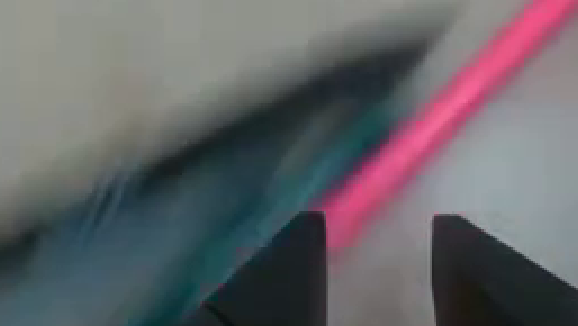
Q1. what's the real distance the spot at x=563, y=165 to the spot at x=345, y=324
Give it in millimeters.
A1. 51 mm

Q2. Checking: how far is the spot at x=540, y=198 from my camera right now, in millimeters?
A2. 137 mm

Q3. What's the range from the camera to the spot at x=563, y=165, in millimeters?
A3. 138 mm

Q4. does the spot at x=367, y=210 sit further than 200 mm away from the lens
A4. no

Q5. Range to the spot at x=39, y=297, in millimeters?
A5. 130 mm

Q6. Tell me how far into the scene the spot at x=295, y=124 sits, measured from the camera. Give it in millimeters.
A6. 138 mm

